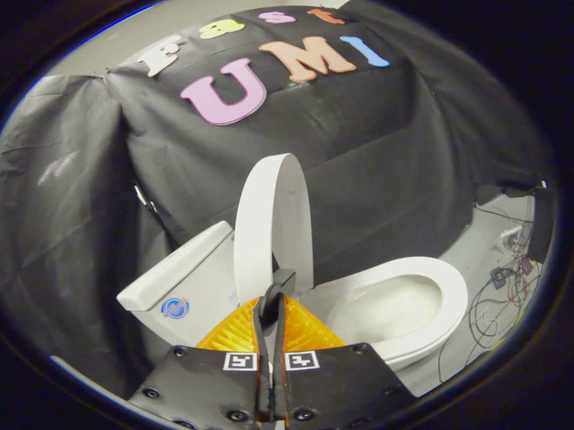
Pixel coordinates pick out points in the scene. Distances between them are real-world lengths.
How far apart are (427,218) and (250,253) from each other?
0.946m

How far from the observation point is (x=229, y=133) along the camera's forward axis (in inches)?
23.68

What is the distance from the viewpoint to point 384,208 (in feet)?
2.383

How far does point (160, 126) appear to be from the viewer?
56.1 cm

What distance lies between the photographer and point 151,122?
21.58 inches

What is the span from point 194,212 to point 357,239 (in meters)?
0.631

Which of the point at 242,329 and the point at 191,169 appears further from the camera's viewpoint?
the point at 191,169

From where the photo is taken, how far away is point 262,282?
134 millimetres

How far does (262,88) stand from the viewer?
554 mm

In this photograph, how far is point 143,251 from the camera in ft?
1.677

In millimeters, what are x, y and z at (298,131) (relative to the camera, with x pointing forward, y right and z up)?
(622, 42, 331)

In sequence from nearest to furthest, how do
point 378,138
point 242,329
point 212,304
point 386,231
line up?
point 242,329
point 212,304
point 378,138
point 386,231

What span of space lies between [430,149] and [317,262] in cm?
80.6

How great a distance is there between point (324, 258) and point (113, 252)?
0.736 metres

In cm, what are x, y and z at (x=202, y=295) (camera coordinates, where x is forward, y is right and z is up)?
(31.4, -15.6, -17.4)

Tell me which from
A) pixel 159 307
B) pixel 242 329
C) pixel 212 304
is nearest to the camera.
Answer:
pixel 242 329

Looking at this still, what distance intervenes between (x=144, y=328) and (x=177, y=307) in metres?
0.293

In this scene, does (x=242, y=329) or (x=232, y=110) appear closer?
(x=242, y=329)

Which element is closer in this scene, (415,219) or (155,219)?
(155,219)

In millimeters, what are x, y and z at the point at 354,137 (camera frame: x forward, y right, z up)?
(646, 253, 330)

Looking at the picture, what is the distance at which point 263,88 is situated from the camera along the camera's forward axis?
1.821 feet

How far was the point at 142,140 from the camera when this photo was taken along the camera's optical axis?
55.5 centimetres

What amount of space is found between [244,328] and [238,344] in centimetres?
1.5
